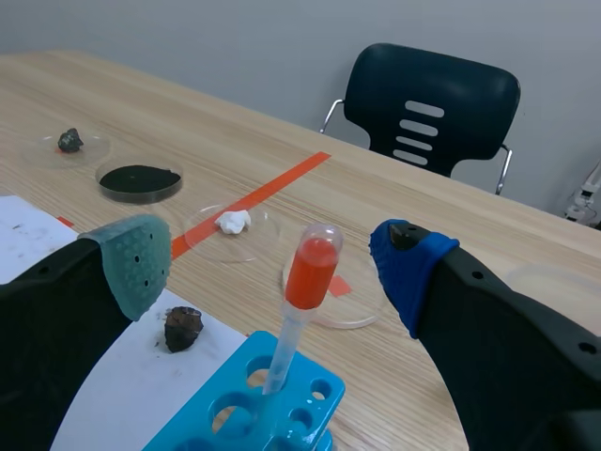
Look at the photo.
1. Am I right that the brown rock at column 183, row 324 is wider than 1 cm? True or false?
true
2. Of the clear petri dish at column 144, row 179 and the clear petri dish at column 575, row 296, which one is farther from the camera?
clear petri dish at column 144, row 179
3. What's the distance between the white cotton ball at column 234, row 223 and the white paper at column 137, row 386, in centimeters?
16.6
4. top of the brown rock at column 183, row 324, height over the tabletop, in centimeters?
2.0
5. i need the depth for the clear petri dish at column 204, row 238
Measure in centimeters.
34.1
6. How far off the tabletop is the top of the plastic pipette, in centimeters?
16.1
